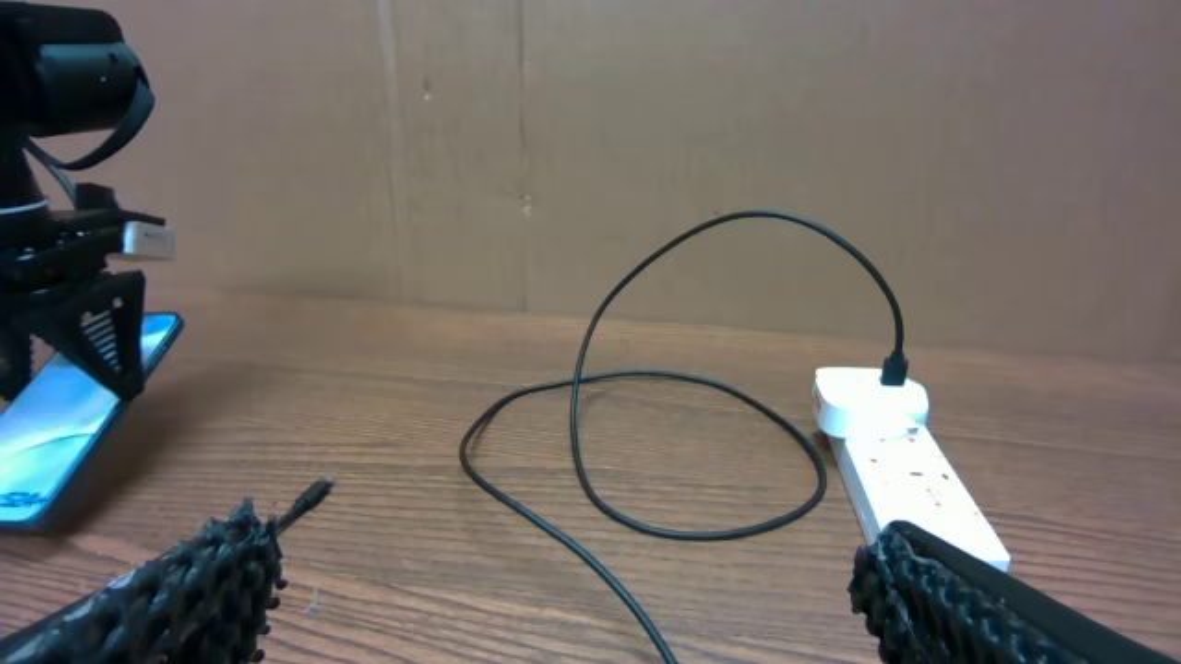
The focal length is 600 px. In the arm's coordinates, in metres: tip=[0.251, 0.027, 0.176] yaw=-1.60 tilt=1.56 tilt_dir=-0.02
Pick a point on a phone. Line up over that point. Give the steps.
Phone: at (59, 415)
Spot straight below the gripper: below the image
Gap right in the image ≈ -0.318 m
Gap up in the image ≈ 0.226 m
Image right, in the arm's axes = (cos(yaw), sin(yaw)) = (cos(-1.60), sin(-1.60)) = (-0.029, -1.000)
Image up, in the arm's axes = (-sin(yaw), cos(yaw)) = (1.000, -0.029)
Move = gap right * image right + gap up * image up = -0.318 * (-0.029, -1.000) + 0.226 * (1.000, -0.029) = (0.235, 0.311) m
Goal = tip + move = (0.251, 0.027) + (0.235, 0.311) = (0.486, 0.338) m
Distance to move = sqrt(0.235^2 + 0.311^2) = 0.390 m
Lined up already (within 0.02 m)? 0.390 >= 0.02, so no
